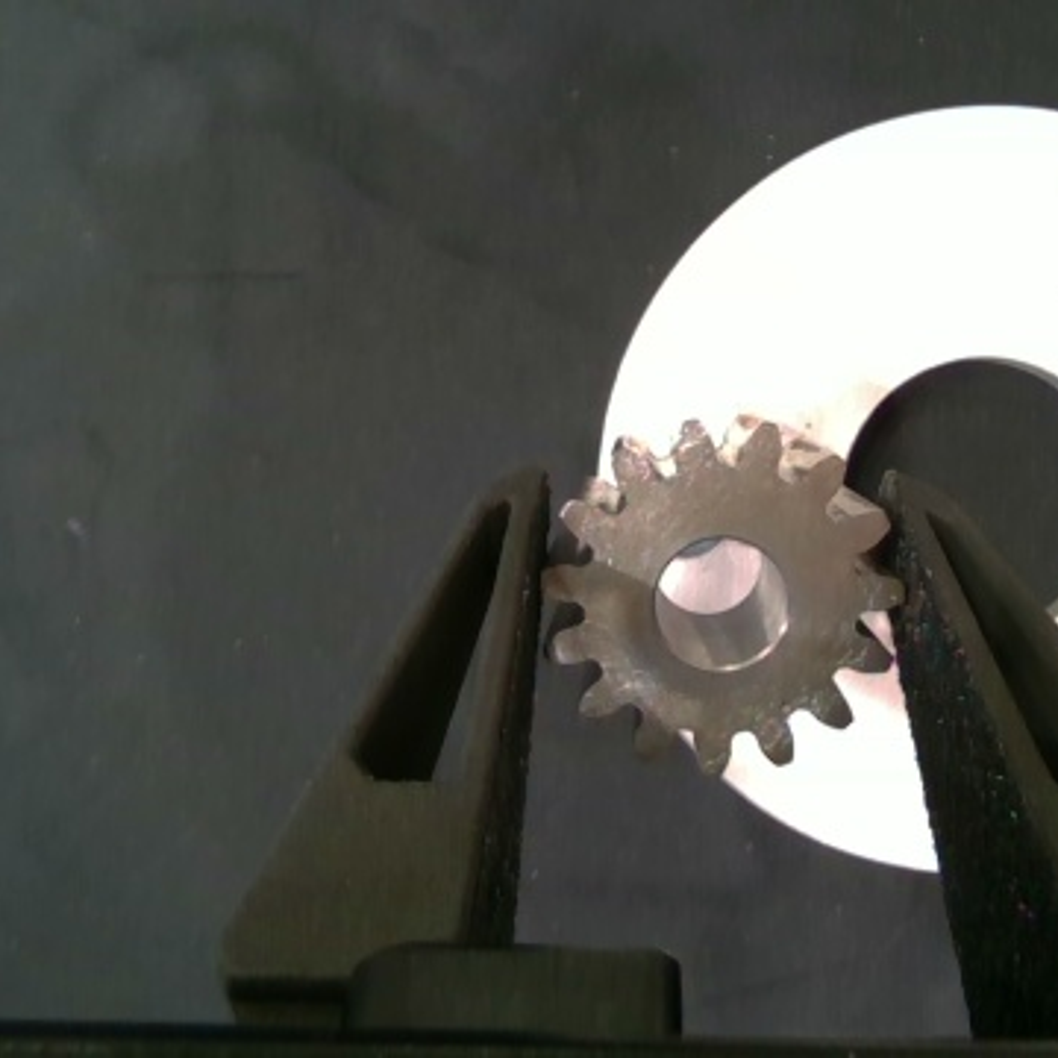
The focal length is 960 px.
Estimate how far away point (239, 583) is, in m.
0.180
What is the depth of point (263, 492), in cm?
17.9
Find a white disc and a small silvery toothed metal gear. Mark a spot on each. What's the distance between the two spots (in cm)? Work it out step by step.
White disc: pixel (903, 260), depth ≈ 16.6 cm
Small silvery toothed metal gear: pixel (771, 548), depth ≈ 11.0 cm
Difference in the image plane ≈ 5.8 cm
Depth difference = 16.6 - 11.0 = 5.6 cm
Total distance = sqrt(difference in the image plane^2 + depth difference^2) = sqrt(5.8^2 + 5.6^2) = 8.1 cm
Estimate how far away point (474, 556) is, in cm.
10.1
